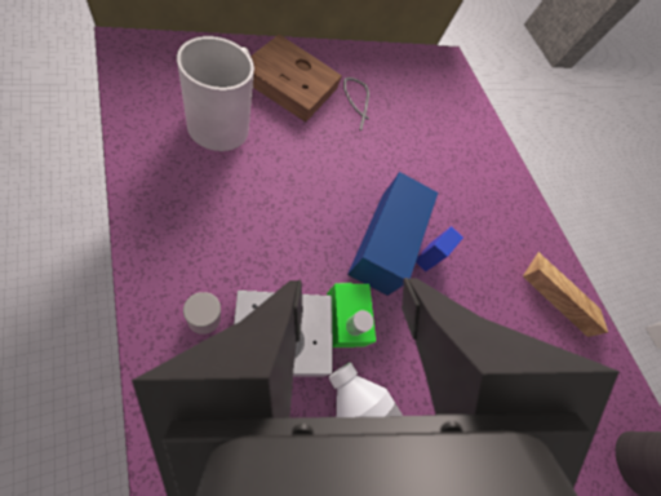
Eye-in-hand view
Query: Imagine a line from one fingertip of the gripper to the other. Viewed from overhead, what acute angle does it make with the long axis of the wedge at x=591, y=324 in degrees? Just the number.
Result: 44
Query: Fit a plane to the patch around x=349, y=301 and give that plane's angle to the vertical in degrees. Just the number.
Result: 90
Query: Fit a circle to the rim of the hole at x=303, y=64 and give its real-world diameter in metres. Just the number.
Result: 0.028
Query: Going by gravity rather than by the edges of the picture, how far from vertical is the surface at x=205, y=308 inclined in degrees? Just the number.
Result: 90
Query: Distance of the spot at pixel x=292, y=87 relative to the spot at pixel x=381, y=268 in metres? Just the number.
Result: 0.337
